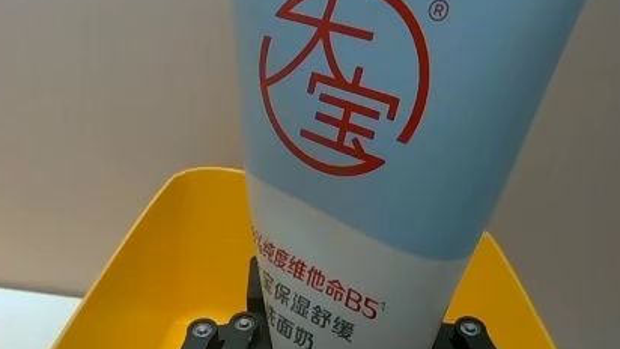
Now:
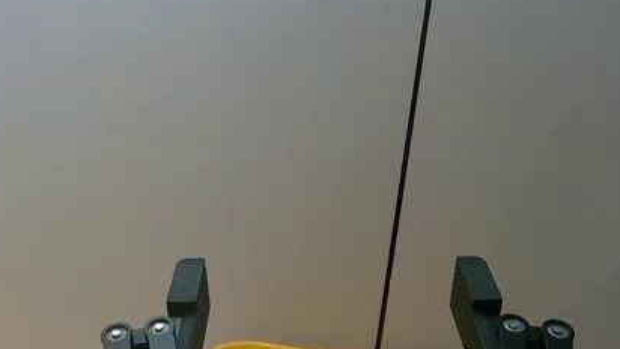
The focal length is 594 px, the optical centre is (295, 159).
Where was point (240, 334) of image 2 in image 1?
[204, 161]
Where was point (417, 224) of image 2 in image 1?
hidden
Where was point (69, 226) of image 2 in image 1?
out of view
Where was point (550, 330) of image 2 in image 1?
on the gripper
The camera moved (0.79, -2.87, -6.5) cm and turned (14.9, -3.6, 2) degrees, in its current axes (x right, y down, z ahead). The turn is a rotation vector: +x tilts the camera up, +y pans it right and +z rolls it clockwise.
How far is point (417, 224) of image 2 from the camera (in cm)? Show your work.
In image 1: hidden, so can't triangulate
Depth: about 43.8 cm
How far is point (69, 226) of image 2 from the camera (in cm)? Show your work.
In image 1: out of view, so can't triangulate
Depth: about 44.4 cm
